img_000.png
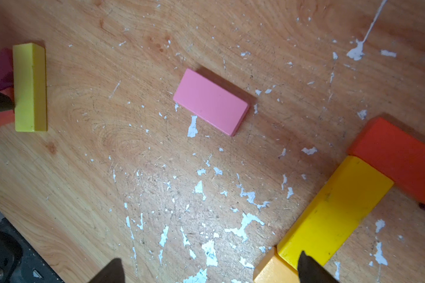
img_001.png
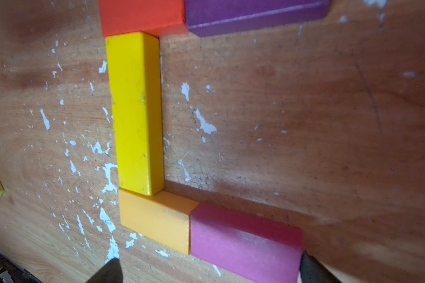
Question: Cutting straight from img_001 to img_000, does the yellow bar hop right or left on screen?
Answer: right

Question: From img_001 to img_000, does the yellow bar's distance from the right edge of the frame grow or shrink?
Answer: shrink

